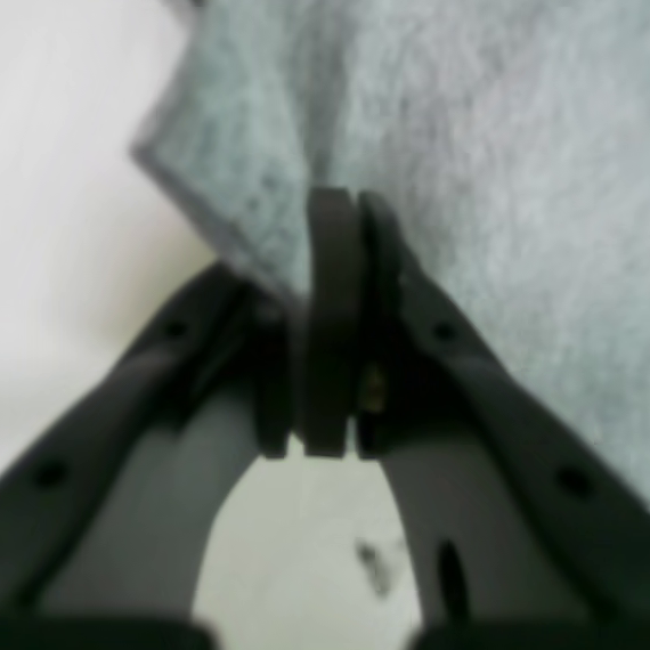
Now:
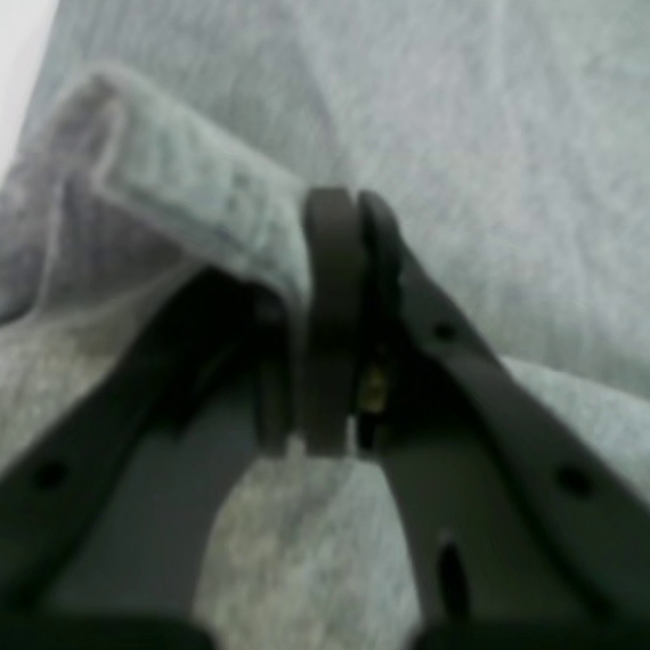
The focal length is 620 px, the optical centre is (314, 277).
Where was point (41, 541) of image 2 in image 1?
on the gripper
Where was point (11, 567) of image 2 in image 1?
on the gripper
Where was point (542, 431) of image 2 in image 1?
on the gripper
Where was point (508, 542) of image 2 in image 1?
on the gripper
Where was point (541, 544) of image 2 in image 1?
on the gripper
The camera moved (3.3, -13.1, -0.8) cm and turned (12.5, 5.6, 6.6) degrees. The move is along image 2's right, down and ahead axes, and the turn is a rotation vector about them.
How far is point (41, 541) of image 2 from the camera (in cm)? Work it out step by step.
Match in image 1: it moves with the camera, so can't triangulate
Depth by eye ≈ 5.6 cm
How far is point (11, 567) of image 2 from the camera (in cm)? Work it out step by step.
Match in image 1: it moves with the camera, so can't triangulate
Depth by eye ≈ 5.3 cm
